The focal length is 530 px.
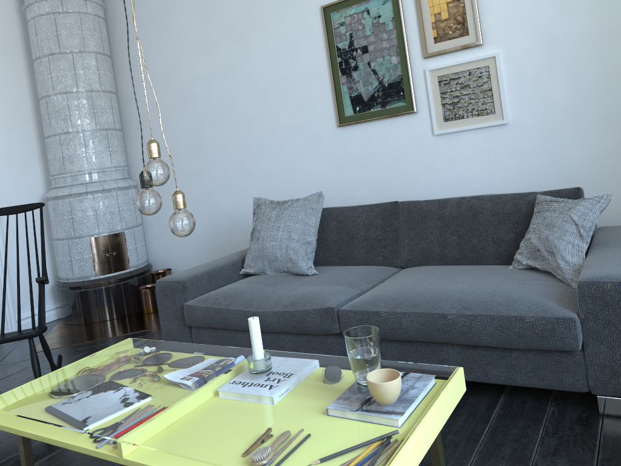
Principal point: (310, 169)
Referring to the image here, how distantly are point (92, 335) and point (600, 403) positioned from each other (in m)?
3.26

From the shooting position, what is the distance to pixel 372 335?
4.61ft

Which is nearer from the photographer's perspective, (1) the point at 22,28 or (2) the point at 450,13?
(2) the point at 450,13

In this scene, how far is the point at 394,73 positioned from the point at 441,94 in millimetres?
334

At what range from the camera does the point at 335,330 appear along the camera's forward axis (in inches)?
92.8

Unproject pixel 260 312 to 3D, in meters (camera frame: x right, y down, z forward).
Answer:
(-0.24, 0.69, 2.58)

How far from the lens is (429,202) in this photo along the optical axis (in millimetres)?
2939

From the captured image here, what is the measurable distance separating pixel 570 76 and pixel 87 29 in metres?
3.56

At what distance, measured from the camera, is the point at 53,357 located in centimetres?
345

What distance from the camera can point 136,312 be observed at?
14.2 ft

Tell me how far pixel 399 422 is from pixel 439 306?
30.8 feet

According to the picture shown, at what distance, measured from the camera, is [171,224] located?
59.3 inches

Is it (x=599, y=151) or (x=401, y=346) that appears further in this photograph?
(x=599, y=151)

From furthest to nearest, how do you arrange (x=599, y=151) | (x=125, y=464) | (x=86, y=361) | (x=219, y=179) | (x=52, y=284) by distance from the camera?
(x=86, y=361) → (x=52, y=284) → (x=219, y=179) → (x=599, y=151) → (x=125, y=464)

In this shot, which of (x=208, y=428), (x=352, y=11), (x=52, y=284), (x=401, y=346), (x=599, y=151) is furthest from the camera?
(x=208, y=428)

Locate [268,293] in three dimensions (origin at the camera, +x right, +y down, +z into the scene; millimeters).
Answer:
(-217, 639, 2752)

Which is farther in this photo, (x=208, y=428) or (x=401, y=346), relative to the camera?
(x=208, y=428)

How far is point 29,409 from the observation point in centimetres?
814

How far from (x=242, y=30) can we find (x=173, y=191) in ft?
4.84

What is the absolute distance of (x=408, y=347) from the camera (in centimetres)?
220

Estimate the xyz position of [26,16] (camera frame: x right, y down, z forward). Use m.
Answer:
(-2.30, -1.24, 4.33)

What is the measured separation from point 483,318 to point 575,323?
31 centimetres

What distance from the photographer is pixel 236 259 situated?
10.8 feet
